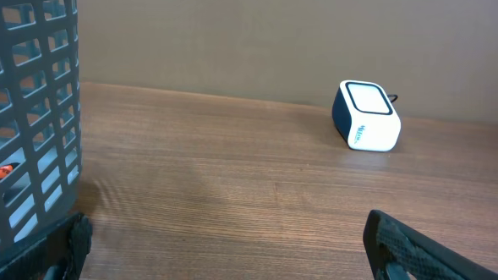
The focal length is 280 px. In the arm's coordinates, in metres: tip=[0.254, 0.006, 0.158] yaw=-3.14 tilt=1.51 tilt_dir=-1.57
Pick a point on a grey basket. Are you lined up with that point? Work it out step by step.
Grey basket: at (19, 129)
Going straight down, the gripper lands: below the image
Error right in the image ≈ -0.138 m
Error up in the image ≈ 0.093 m
Image right, in the arm's axes = (cos(yaw), sin(yaw)) = (cos(-3.14), sin(-3.14)) = (-1.000, -0.002)
Image up, in the arm's axes = (-sin(yaw), cos(yaw)) = (0.002, -1.000)
Move = error right · image right + error up · image up = -0.138 · (-1.000, -0.002) + 0.093 · (0.002, -1.000) = (0.138, -0.093) m
Target = tip + move = (0.254, 0.006) + (0.138, -0.093) = (0.392, -0.087) m
Length of the move = √(0.138² + (-0.093)²) = 0.166 m
Lined up (within 0.02 m)? 0.166 ≥ 0.02, so no
